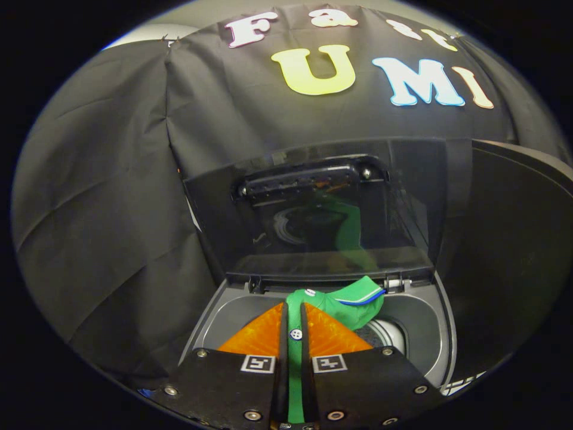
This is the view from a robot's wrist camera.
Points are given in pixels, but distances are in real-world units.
how far away is the spot at pixel [187, 238] from the spot at pixel [374, 88]
No need to be exact. ~99 centimetres
What's the depth of the spot at pixel [187, 238] in this frame? No need to be exact. ~68 centimetres
Which is further into the scene, the spot at pixel [247, 176] or the spot at pixel [173, 328]? the spot at pixel [173, 328]
what is distance of the spot at pixel [258, 327] to the camera
No need to be exact. ~10 centimetres
Does the gap between the lens and the spot at pixel [347, 358] exceed 3 centimetres? Yes or no? yes
Of the two, the spot at pixel [191, 181] and the spot at pixel [374, 88], which one is farther back? the spot at pixel [374, 88]
Could you work out the distance between the spot at pixel [173, 328] and the spot at pixel [191, 181]? No need to be exact. ~68 centimetres
For the log: distance between the spot at pixel [247, 176] and the spot at pixel [258, 327]? No need to be exact. ~22 centimetres
